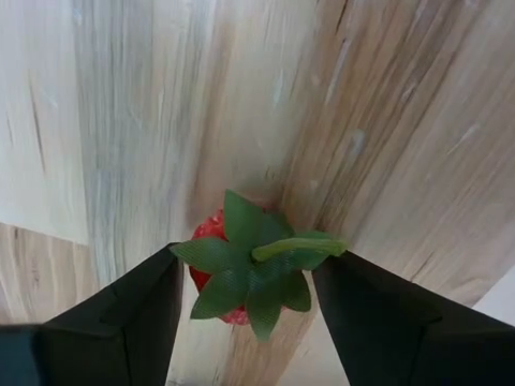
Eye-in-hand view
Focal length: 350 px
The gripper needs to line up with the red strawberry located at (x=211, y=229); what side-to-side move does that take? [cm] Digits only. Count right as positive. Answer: -1.1
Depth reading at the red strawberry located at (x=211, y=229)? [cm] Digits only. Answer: 9.5
